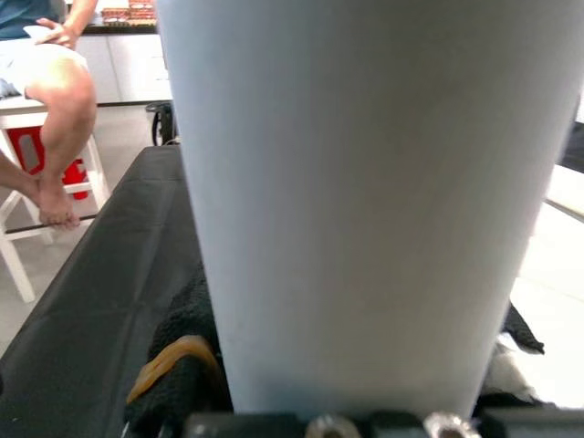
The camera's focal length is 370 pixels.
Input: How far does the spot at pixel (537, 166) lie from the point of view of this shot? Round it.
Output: The spot at pixel (537, 166) sits about 0.05 m away.
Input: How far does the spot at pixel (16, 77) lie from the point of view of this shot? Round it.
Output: The spot at pixel (16, 77) sits about 1.02 m away.
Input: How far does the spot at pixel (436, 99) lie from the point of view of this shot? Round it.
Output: The spot at pixel (436, 99) sits about 0.04 m away.
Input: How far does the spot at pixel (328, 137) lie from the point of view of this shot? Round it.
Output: The spot at pixel (328, 137) sits about 0.04 m away.
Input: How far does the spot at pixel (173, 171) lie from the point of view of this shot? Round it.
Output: The spot at pixel (173, 171) sits about 0.52 m away.
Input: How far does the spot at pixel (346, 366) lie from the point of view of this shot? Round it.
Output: The spot at pixel (346, 366) sits about 0.06 m away.
